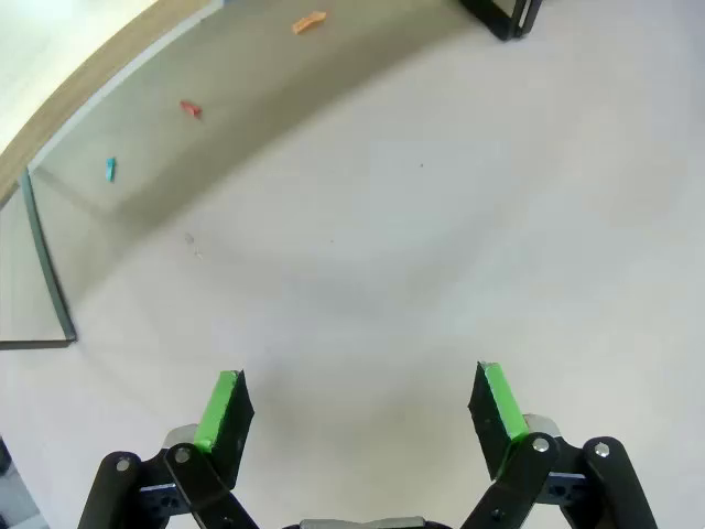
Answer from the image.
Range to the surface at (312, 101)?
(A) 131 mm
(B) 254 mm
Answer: (B)
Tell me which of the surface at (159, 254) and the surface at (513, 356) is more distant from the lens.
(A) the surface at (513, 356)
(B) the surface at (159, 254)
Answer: (B)
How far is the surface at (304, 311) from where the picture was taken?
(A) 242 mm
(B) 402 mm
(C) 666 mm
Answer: (A)
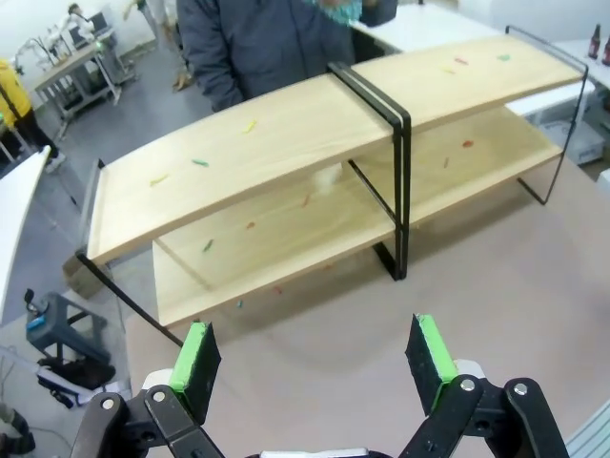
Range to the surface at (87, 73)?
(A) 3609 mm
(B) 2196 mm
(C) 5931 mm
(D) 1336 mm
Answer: (A)
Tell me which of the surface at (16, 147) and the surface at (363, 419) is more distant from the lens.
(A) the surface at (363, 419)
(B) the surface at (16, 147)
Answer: (B)
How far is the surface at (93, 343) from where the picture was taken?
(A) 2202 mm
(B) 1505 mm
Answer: (B)
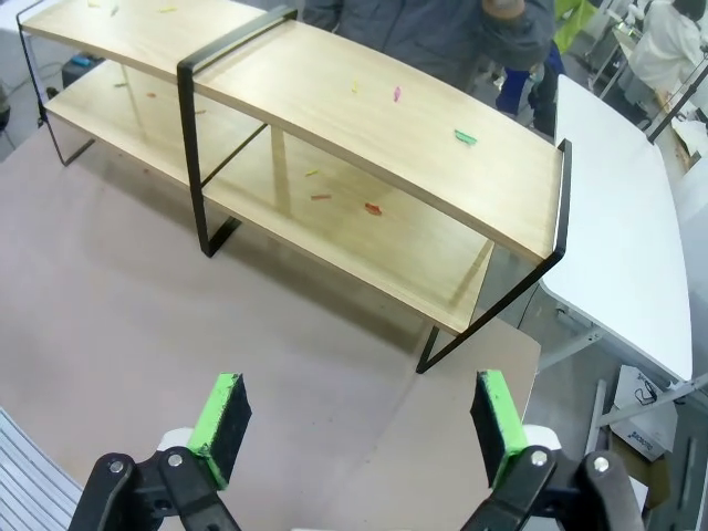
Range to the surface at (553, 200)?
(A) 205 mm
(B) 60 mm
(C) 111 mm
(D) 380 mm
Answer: (D)
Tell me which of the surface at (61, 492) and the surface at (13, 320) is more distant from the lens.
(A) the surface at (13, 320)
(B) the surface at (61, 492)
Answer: (A)
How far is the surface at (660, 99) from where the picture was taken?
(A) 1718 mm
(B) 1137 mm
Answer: (A)
